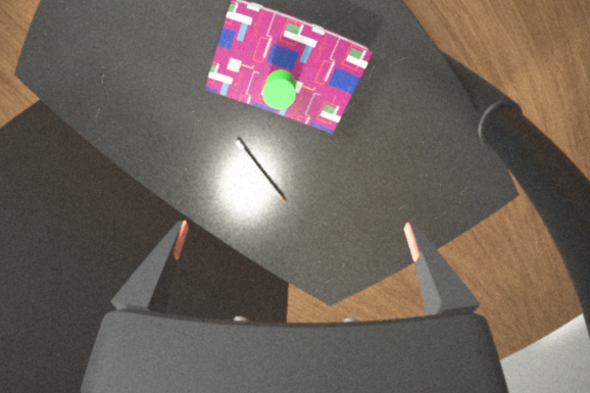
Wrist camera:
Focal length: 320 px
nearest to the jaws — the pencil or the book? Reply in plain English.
The book.

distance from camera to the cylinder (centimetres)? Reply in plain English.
Roughly 35.6cm from the viewpoint.

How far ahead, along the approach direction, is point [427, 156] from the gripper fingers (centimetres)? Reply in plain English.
30.2cm more.

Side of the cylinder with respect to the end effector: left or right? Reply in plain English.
I'm going with left.

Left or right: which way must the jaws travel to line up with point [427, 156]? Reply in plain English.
I'd say right.

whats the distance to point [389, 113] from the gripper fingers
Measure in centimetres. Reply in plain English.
Distance is 34.8cm.

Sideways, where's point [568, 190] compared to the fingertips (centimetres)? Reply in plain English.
About 27.7cm right.

